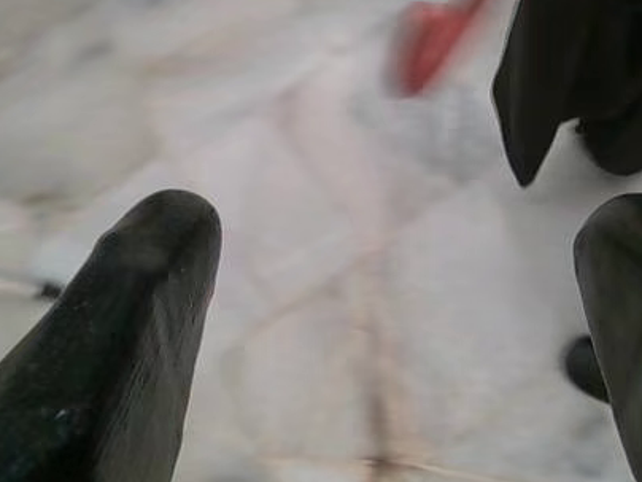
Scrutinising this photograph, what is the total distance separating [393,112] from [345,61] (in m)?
0.094

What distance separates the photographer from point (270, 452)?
787mm

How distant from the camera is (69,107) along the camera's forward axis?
2.964ft

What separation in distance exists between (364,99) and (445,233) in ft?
0.665

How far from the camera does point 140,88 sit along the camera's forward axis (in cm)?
88.3

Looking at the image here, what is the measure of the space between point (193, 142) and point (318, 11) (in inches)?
9.50

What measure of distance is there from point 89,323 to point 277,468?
2.508 feet

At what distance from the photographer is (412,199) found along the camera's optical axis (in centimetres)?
79.2

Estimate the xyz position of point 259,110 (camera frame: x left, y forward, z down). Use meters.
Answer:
(0.080, 0.846, -0.173)

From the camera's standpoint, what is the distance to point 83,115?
0.896 m

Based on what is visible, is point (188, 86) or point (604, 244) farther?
point (188, 86)

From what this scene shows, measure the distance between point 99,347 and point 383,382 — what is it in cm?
72.8

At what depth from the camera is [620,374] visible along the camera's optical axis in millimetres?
88

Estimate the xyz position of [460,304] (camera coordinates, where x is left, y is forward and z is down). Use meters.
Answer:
(-0.164, 0.752, 0.074)

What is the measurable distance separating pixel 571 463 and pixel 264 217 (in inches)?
17.85

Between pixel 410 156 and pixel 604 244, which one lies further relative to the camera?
pixel 410 156

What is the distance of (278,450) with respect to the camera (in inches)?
30.95

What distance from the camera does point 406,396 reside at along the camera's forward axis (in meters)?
0.755

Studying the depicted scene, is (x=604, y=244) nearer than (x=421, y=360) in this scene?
Yes

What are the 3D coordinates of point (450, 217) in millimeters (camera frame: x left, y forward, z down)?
(-158, 775, -29)

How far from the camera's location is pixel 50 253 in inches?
34.77
